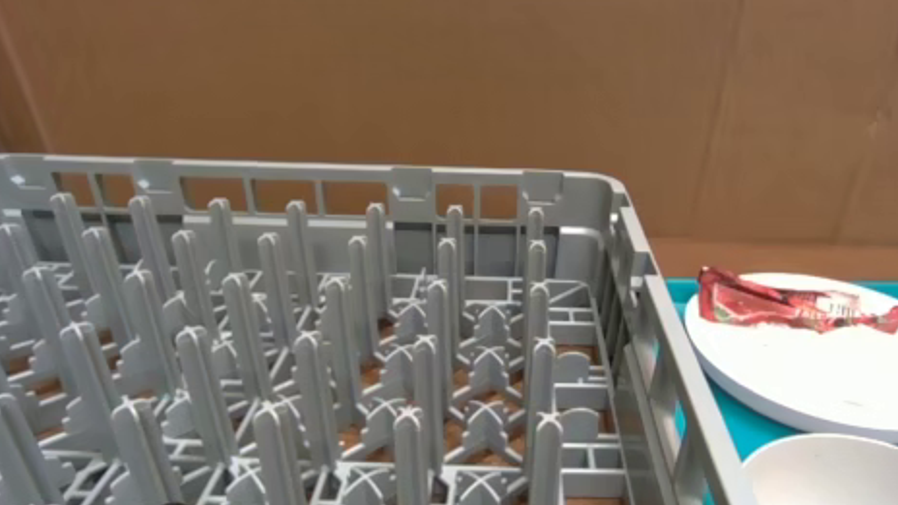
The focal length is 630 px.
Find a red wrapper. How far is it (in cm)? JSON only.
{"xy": [740, 302], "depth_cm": 44.8}
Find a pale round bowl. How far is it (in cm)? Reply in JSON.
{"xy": [821, 473], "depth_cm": 29.6}
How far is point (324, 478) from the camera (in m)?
0.304
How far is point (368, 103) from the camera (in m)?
0.560
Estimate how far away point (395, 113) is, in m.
0.564
